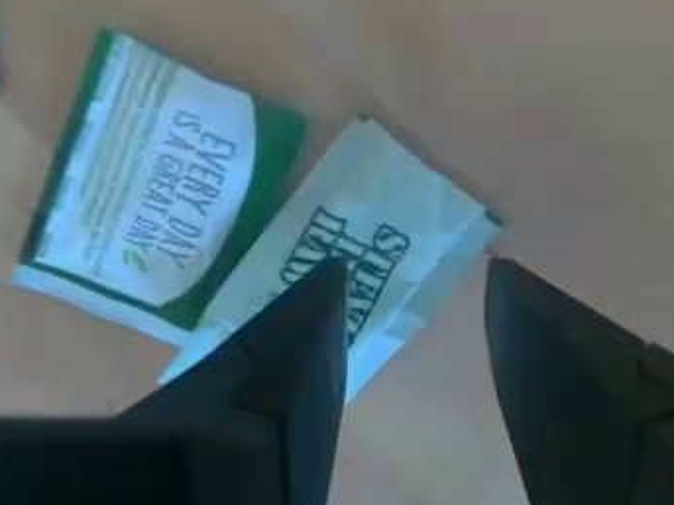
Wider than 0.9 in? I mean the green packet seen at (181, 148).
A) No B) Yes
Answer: B) Yes
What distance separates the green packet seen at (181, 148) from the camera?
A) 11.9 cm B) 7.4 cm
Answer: A) 11.9 cm
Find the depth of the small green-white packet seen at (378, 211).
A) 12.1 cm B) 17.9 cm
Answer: A) 12.1 cm
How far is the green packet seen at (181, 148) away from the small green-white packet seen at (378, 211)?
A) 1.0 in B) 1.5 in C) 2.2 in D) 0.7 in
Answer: B) 1.5 in
